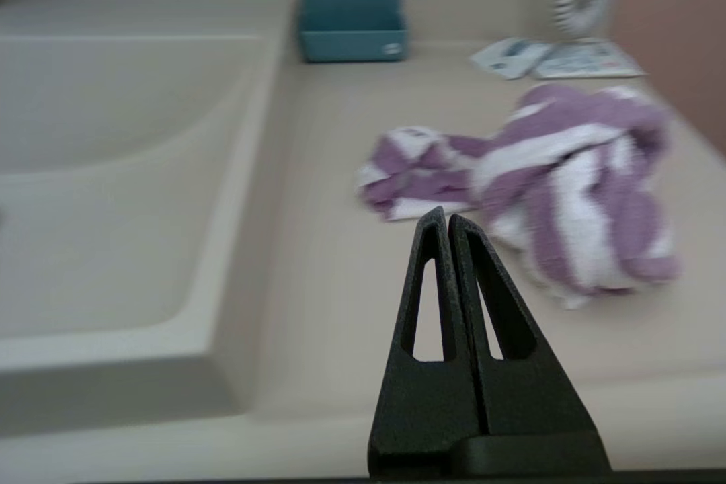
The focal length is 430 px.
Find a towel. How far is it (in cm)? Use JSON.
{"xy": [558, 181], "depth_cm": 24.3}
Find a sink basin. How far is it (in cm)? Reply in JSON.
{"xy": [88, 201], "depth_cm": 37.8}
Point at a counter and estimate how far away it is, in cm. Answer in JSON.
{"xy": [337, 269], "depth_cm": 28.6}
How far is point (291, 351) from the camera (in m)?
0.244
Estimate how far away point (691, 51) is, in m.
0.551
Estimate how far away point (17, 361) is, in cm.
17.1
